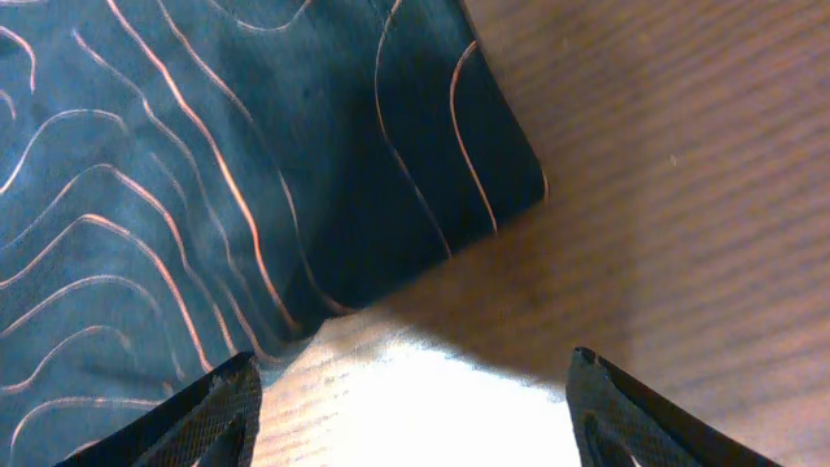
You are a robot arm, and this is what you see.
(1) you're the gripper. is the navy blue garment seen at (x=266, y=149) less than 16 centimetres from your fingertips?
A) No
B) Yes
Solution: B) Yes
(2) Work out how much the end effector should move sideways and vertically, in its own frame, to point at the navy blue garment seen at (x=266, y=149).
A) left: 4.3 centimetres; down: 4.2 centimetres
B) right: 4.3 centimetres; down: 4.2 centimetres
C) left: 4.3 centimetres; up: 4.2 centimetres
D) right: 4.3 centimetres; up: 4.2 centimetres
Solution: C) left: 4.3 centimetres; up: 4.2 centimetres
